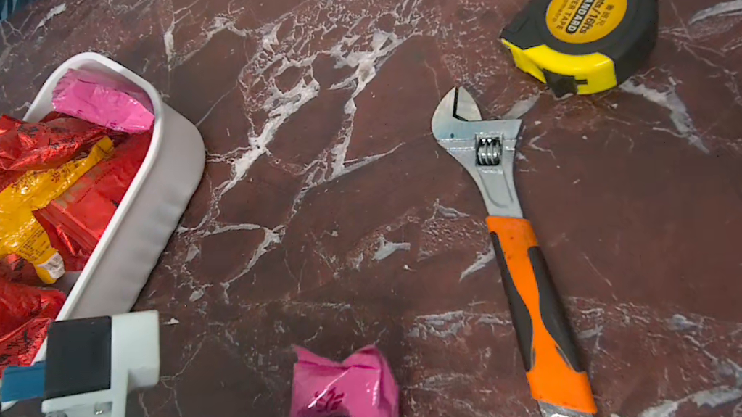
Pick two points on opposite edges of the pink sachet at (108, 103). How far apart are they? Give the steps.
Actual size ≈ 6.7 cm
Edge pixels: (55, 88), (154, 116)
Size in the image = √((154 - 55)² + (116 - 88)²) = 103 px
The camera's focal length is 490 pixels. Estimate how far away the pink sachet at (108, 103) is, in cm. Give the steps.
Distance = focal length × actual size / size in the image = 490 × 6.7 / 103 = 31.9 cm
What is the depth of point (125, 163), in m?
0.378
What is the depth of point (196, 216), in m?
0.393
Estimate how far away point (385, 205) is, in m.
0.326
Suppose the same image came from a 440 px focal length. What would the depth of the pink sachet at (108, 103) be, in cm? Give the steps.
Distance = focal length × actual size / size in the image = 440 × 6.7 / 103 = 28.6 cm
